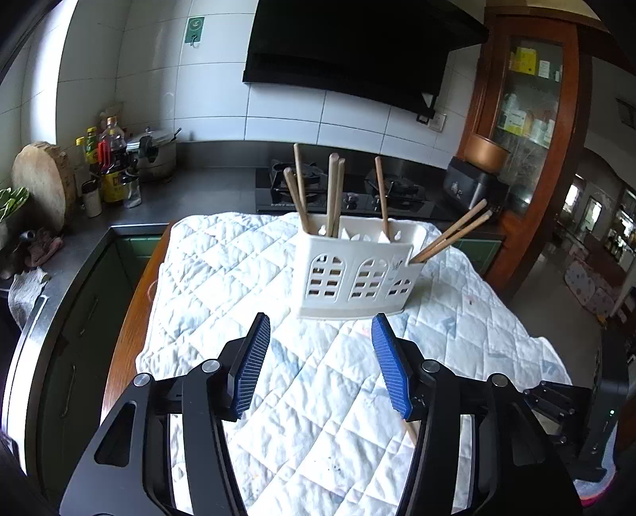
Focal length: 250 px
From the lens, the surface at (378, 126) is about 1055 mm away.
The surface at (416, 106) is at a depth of 959 mm.
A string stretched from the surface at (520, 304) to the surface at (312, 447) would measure 1927 mm.
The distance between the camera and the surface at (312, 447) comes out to 210 mm.
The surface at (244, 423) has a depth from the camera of 220 mm.
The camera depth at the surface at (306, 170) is 895 mm.
